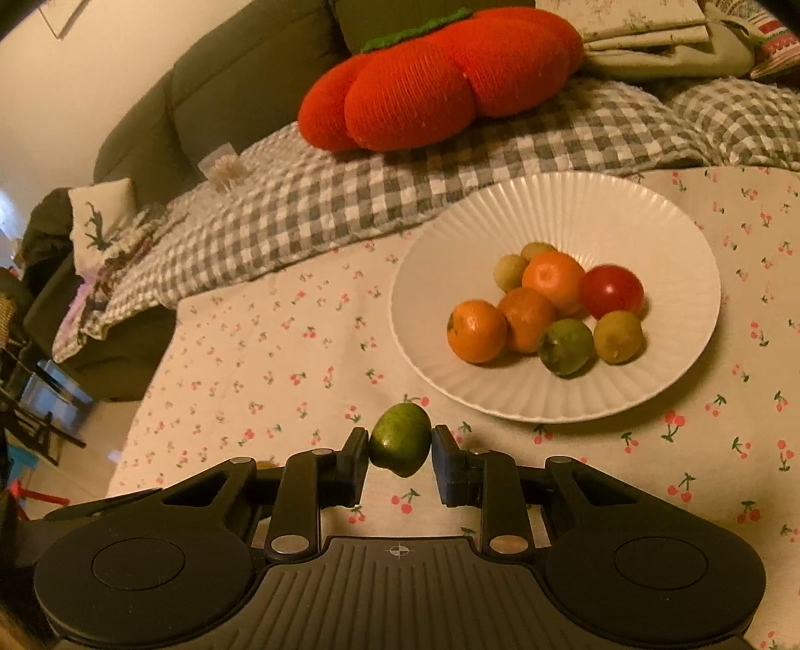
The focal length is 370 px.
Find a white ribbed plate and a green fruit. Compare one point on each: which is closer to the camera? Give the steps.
White ribbed plate: at (500, 220), depth ≈ 27.0 cm
Green fruit: at (401, 440), depth ≈ 12.9 cm
Comparison: 12.9 < 27.0
Closer to the camera: green fruit
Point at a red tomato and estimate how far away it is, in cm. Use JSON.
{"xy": [611, 291], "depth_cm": 17.5}
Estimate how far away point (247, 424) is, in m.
0.292
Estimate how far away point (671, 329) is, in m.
0.162
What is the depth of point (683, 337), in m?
0.150
